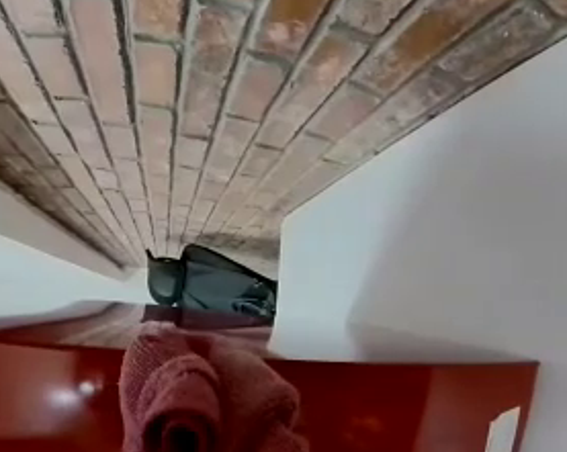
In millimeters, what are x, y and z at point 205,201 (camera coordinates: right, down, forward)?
(-198, -67, 788)

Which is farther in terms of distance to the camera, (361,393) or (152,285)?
(152,285)

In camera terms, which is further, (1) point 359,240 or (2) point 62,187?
(2) point 62,187

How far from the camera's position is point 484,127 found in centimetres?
32.7

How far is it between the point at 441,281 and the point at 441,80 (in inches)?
8.80

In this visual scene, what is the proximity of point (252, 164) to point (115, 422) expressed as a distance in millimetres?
523

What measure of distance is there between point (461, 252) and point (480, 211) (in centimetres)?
4.8

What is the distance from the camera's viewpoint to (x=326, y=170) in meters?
0.59

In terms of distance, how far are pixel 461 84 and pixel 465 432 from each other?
346 mm

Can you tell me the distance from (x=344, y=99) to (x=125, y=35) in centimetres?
25.6

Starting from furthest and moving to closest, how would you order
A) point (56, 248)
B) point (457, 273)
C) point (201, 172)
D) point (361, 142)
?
point (56, 248) → point (201, 172) → point (361, 142) → point (457, 273)

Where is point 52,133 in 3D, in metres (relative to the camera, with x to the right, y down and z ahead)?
(-0.372, -0.174, 0.432)

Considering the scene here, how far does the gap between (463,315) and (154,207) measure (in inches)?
30.76

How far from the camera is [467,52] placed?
290 millimetres

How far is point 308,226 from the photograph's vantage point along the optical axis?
0.73 meters

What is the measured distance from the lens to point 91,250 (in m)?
1.38

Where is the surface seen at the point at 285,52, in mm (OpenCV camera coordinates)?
(7, -181, 317)

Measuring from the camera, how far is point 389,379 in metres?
0.15

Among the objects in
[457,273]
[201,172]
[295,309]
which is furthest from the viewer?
[295,309]

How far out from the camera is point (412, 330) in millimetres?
372

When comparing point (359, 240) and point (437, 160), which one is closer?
point (437, 160)

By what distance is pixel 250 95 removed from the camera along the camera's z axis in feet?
1.27

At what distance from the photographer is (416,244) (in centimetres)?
40.0
